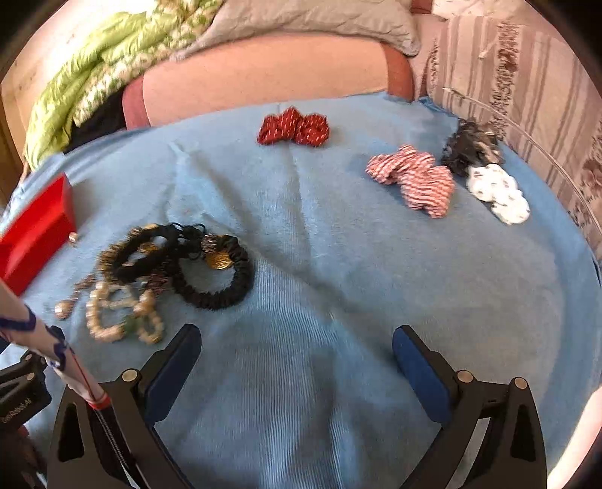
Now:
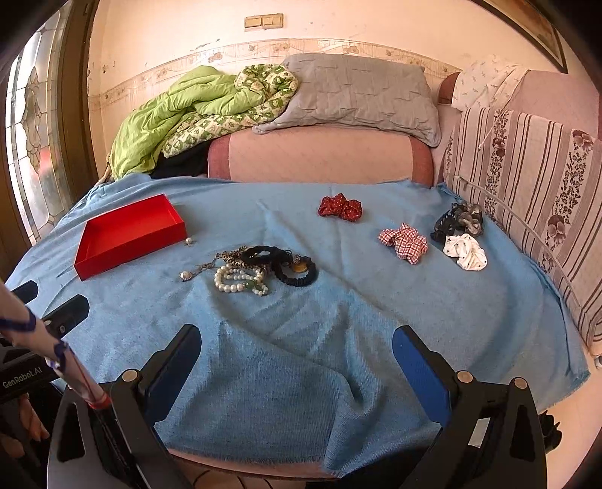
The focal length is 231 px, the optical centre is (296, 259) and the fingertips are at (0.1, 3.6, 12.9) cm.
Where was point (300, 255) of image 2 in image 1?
[218, 234]
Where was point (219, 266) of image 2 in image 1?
[97, 283]
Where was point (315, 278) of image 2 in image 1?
[251, 284]
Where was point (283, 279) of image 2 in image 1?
[189, 295]
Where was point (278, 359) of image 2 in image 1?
out of view
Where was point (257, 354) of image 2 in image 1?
out of view
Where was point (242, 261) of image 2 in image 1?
[114, 275]
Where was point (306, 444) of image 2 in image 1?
out of view
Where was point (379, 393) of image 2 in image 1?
out of view
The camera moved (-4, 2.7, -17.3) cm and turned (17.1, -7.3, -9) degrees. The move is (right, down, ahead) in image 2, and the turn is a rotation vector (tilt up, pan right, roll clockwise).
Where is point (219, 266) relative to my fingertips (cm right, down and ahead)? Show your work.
Match in image 1: (97, 283)
Lens distortion: too large to triangulate
Depth ≈ 33.2 cm
Right of the camera ≈ -11.6 cm
Down from the camera ≈ 1.1 cm
From the fingertips = (right, down, depth) − fingertips = (-11.6, 1.1, 33.2) − (0.1, 3.6, 12.9) = (-11.7, -2.5, 20.3) cm
Would the fingertips close on that exact spot? no
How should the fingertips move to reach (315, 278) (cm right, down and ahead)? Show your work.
Match in image 1: (251, 284)
Lens distortion: small
Corrected for the turn = (251, 284) rotated by (-17.1, 7.3, 9) degrees = (270, 351)
Disparity in y = 351 − 278 = 73 px
Pixels from centre = 351 − 259 = 92 px
Depth = (focal length × move down − pixels from centre × move ahead) / disparity = (231 × 2.7 − 92 × (-17.3)) / 73 = (623.7 − (-1591.6)) / 73 = 2215.3 / 73 = 30.3 cm
Right of the camera = (x − centre x) × depth / focal length = (315 − 296) × 30.3 / 231 = 2.5 cm
Down from the camera = (y − centre y) × depth / focal length = (278 − 259) × 30.3 / 231 = 2.5 cm
From the fingertips = (right, down, depth) − fingertips = (2.5, 2.5, 30.3) − (0.1, 3.6, 12.9) = (2.4, -1.1, 17.4) cm
Would the fingertips close on that exact spot? no
